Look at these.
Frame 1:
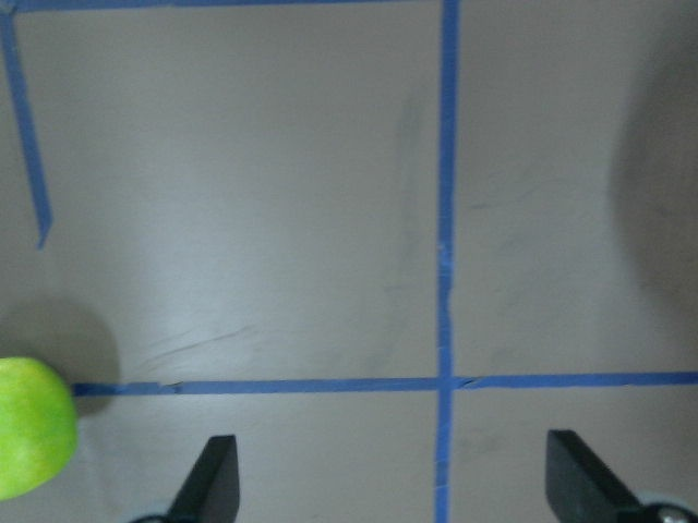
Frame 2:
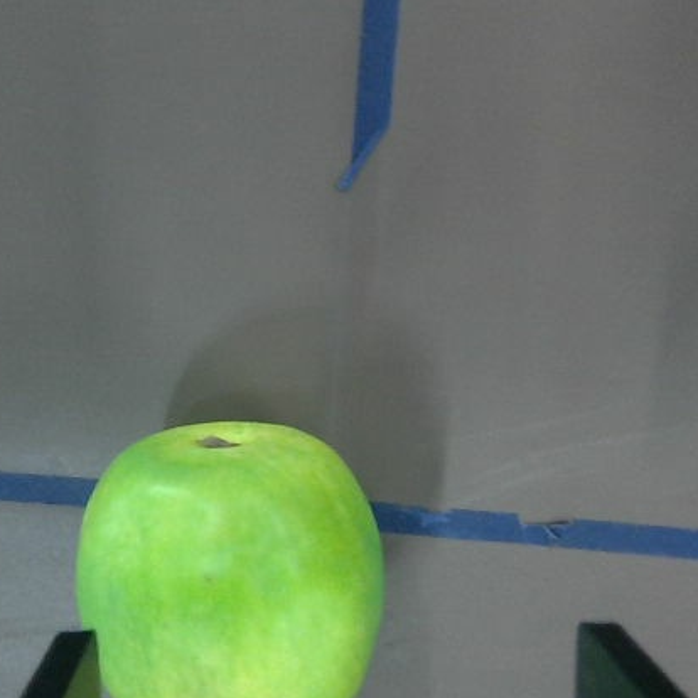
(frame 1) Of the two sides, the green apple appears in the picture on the left.
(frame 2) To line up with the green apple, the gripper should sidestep left.
